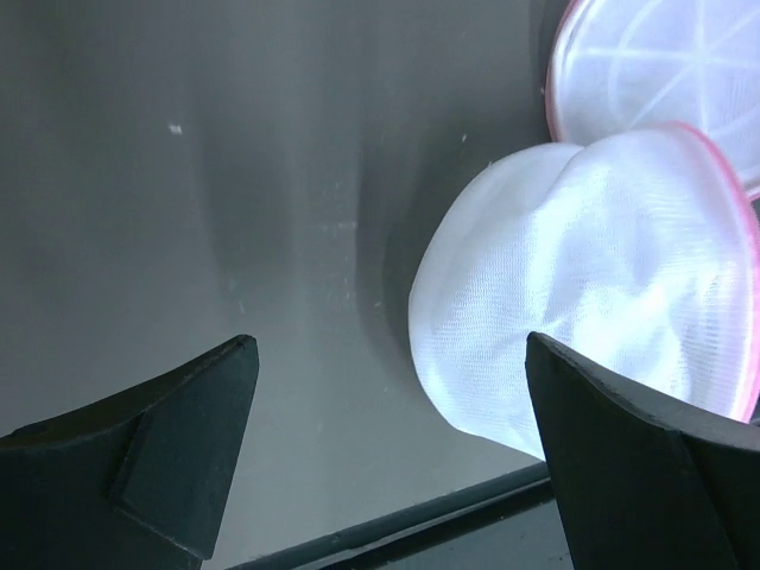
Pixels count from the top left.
Centering the tool tip on the laundry bag located at <613, 246> calls for a sideways translation of eighty-three millimetres to the right.
Projected onto the approach axis, the distance from the fingertips to the laundry bag located at <613, 246> comes to forty-one millimetres.
